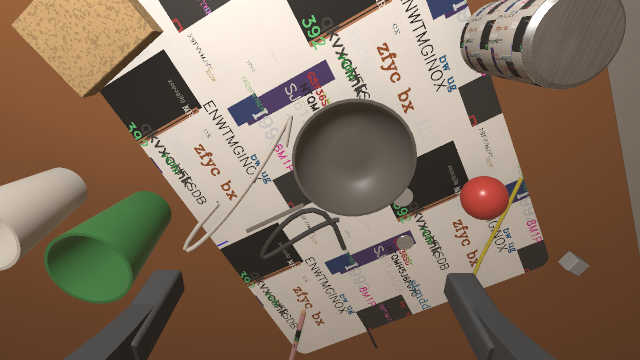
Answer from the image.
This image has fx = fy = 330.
- Tell me the along-axis distance from the gripper's tips to the can.
- 14.7 centimeters.
- To center the gripper on the ball, go left or right?
- Right.
- Robot, how far forward along the gripper's axis is the driver bit seen at column 275, row 217 from your fingertips?
- 27.1 centimeters.
- how far do I still have to push forward to be even with point column 91, row 144
- 28.0 centimeters.
- Measured only along the gripper's pointing direction, how far away from the fingertips is the cup seen at column 97, row 261?
- 20.8 centimeters.
- Is 50 centimeters more than the distance from the fingertips to the coin seen at column 404, row 198? Yes or no?
- Yes.
